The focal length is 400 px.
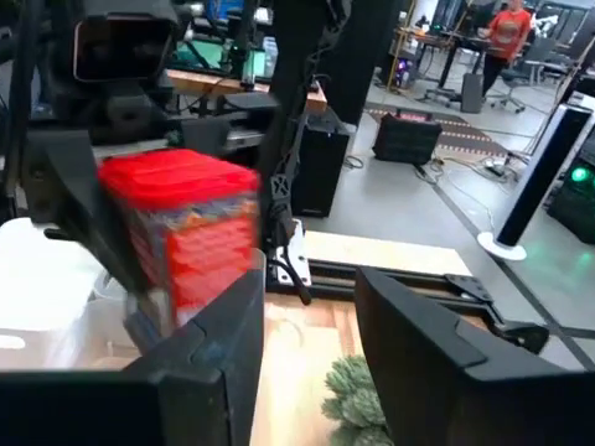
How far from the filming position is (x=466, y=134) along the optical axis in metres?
4.42

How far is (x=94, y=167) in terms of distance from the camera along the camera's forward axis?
0.581 feet

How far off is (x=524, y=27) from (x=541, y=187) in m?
3.03

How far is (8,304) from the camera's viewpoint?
43.6 centimetres

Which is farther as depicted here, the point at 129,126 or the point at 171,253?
the point at 129,126

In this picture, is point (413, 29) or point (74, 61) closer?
point (74, 61)

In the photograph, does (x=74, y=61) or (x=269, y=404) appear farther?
(x=269, y=404)

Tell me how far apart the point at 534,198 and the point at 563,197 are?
0.97 m

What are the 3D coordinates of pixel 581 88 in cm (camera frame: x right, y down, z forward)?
(248.3, -117.9, 370.6)

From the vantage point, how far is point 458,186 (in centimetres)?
350.9

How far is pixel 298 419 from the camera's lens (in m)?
0.44

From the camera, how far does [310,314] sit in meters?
0.59

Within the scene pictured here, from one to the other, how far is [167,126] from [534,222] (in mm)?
3471

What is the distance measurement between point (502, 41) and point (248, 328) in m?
5.52

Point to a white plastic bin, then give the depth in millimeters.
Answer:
(13, 297), 446 millimeters

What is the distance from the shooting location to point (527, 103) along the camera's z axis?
537.4cm

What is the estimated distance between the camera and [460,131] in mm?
4444

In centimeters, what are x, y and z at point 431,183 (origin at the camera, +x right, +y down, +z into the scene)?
(111.8, -32.8, 347.0)
